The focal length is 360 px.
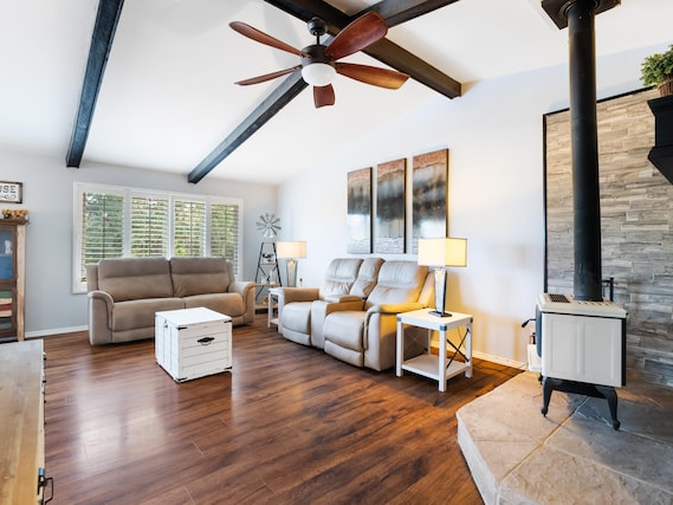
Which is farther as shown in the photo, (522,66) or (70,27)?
(522,66)

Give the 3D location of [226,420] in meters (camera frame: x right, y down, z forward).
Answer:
(-0.74, 1.14, 2.46)

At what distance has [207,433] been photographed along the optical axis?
2297 millimetres

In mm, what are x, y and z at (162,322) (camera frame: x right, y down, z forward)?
(-1675, 676, 3531)

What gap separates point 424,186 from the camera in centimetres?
420

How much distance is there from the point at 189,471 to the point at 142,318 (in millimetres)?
3071

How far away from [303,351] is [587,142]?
127 inches

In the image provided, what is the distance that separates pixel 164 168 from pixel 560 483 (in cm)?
606

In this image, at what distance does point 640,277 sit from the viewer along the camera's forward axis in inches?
107

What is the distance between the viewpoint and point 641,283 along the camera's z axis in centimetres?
272

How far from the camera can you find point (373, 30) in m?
2.07

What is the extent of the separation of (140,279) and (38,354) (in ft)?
11.2

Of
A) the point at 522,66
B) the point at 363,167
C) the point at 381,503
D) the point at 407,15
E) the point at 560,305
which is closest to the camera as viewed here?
the point at 381,503

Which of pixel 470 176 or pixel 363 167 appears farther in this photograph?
pixel 363 167

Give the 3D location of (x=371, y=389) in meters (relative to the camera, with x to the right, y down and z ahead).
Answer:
(0.30, 1.14, 2.95)

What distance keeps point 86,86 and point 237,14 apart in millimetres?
1569

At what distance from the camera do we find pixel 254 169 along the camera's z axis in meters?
6.10

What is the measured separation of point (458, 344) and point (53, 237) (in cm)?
537

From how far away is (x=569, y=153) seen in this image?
10.0 feet

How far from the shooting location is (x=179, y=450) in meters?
2.11

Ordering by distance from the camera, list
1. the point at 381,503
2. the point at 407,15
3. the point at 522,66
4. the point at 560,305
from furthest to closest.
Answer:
the point at 522,66 > the point at 407,15 > the point at 560,305 > the point at 381,503

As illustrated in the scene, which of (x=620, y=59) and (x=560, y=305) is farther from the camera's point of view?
(x=620, y=59)

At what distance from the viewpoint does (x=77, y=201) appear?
16.7 feet
